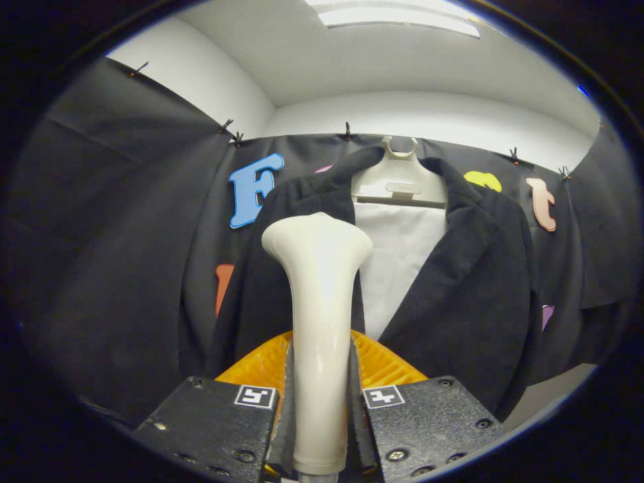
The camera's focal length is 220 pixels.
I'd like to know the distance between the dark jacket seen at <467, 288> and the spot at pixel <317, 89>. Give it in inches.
86.4 inches
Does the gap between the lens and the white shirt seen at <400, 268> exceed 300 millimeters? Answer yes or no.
no
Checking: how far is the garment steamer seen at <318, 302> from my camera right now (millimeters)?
121 millimeters
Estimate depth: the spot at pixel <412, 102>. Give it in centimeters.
122.3 centimeters
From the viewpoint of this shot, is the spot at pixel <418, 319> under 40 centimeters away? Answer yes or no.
yes
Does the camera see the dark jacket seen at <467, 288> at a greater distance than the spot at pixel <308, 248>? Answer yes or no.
yes
